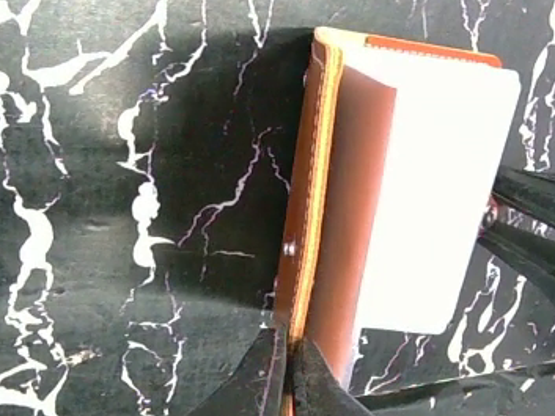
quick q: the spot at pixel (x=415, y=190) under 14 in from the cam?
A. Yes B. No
A
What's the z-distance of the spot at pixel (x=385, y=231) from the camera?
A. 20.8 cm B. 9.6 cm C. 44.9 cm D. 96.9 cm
A
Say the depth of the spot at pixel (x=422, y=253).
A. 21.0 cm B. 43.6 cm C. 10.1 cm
A
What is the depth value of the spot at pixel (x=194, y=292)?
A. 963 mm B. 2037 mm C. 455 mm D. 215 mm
D
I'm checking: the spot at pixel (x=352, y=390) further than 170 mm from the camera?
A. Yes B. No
A
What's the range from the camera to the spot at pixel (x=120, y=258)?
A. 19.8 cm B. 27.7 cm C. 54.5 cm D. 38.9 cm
A
